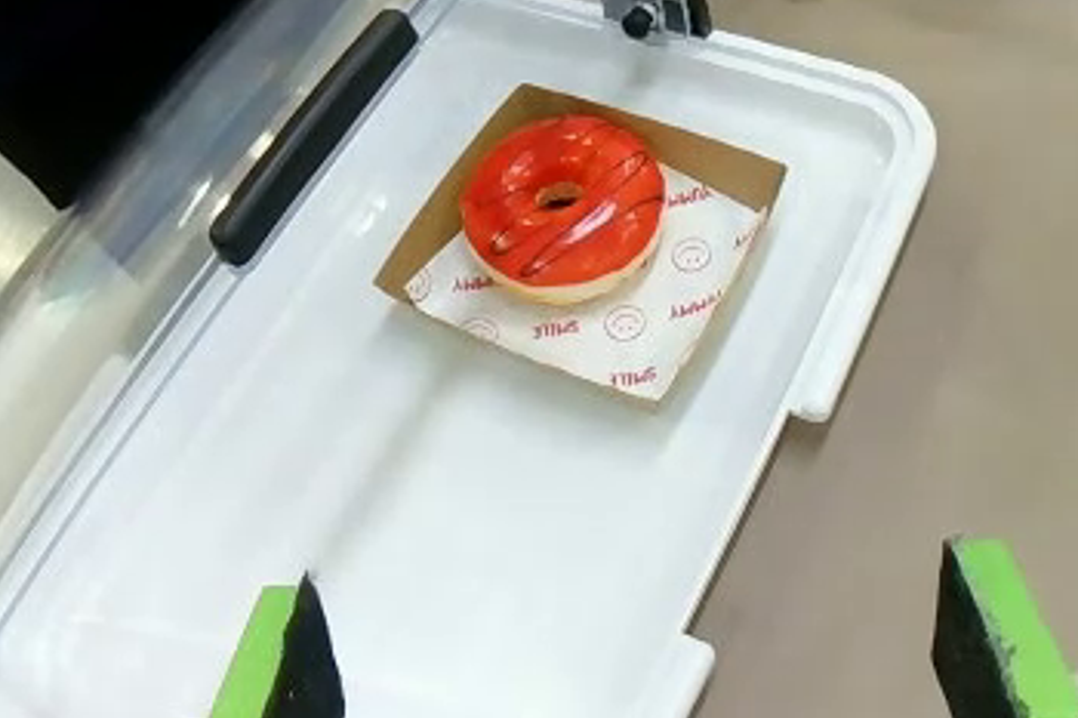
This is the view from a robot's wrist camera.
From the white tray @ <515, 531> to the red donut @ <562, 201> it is 14.6 centimeters.
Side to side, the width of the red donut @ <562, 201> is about 8.8 centimeters.
